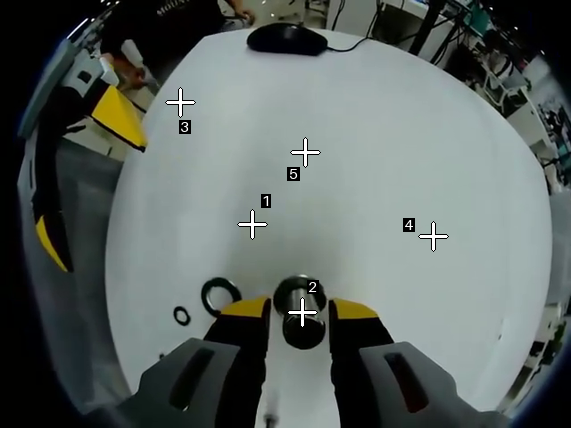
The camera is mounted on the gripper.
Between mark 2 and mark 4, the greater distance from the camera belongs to mark 4.
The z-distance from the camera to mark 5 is 15.3 cm.
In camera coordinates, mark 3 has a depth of 16.9 cm.
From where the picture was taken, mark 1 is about 14.3 cm away.
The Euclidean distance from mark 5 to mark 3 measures 16.9 cm.
